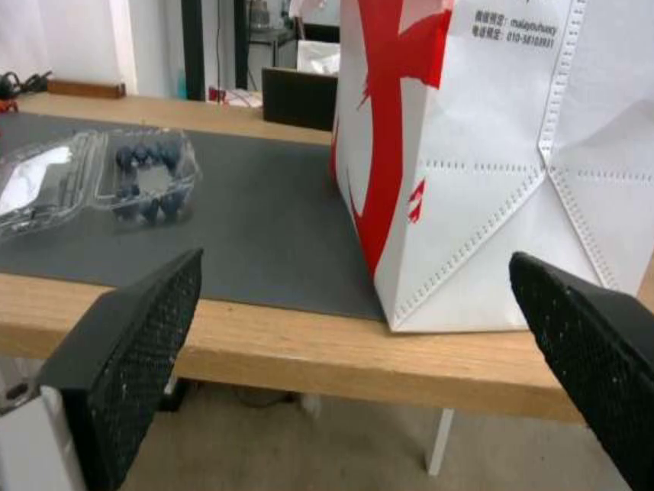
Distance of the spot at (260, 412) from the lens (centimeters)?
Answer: 121.1
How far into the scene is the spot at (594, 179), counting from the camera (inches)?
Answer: 9.8
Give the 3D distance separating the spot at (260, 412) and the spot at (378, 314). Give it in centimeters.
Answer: 103.1
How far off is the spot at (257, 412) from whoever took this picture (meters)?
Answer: 1.209
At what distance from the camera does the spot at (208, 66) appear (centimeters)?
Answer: 109.6
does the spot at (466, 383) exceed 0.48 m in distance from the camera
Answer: Nope.
